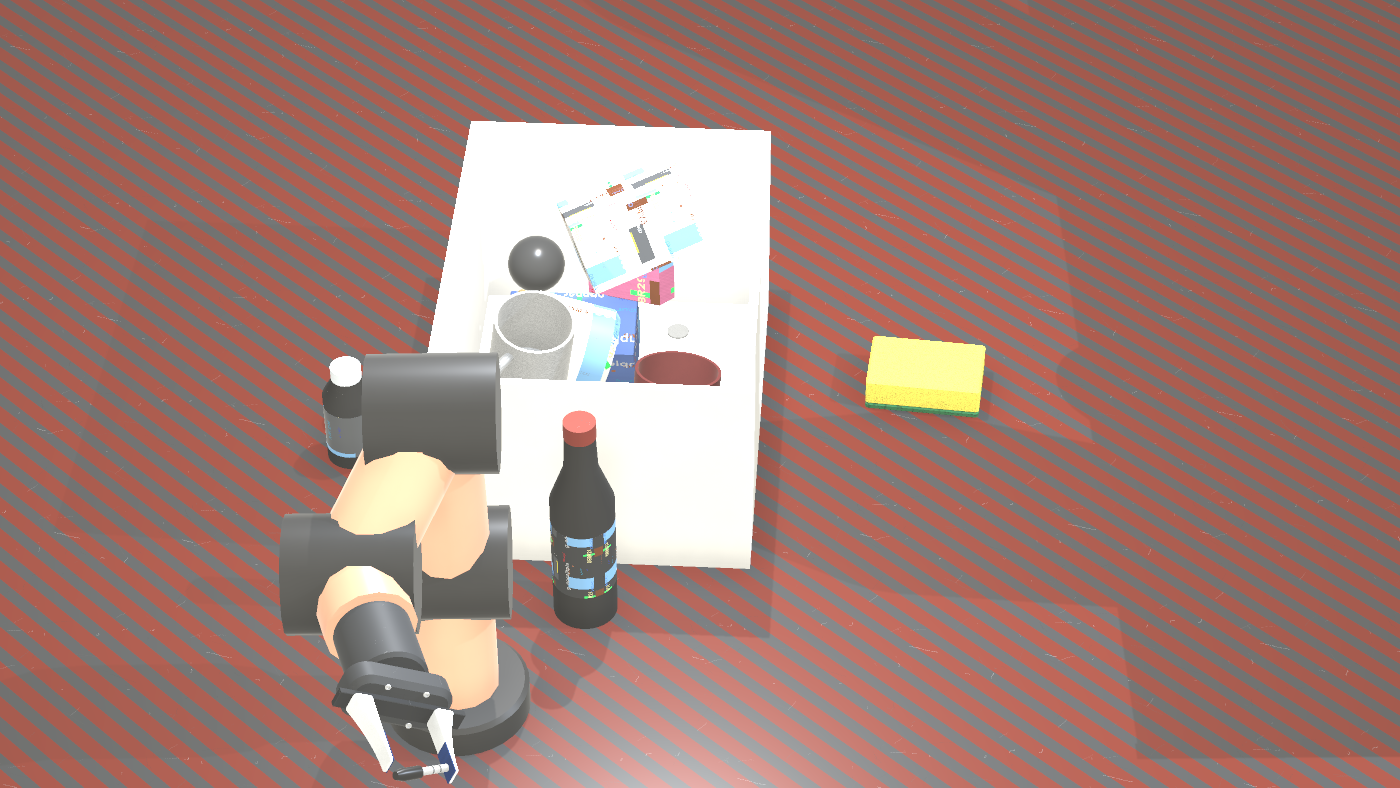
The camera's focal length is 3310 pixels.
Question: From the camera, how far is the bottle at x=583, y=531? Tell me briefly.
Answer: Depth: 3.0 meters.

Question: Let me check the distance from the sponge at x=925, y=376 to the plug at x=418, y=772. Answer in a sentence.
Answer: The distance is about 0.9 meters.

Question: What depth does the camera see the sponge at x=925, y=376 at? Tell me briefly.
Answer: Approximately 3.3 meters.

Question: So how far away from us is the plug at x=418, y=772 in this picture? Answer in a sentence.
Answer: The depth is 2.5 meters.

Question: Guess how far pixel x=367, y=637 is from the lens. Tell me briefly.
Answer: About 2.6 meters.

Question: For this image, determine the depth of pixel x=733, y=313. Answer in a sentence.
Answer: The camera is 3.4 meters from pixel x=733, y=313.

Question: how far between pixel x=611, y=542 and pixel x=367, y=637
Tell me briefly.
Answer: Close to 0.5 meters.

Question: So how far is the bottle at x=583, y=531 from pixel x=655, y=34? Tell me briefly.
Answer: 1.0 meters or so.

